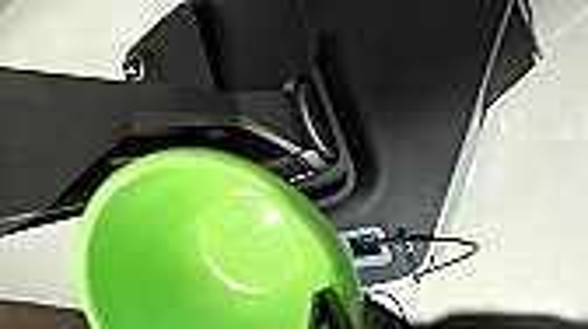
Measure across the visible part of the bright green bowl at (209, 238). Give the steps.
Physical size: about 12.0 cm
Edge pixels: (78, 238), (337, 238)
Apparent size = 337 - 78 = 259 px
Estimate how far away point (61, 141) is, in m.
0.167
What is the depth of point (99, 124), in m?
0.185
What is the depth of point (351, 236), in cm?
41.8
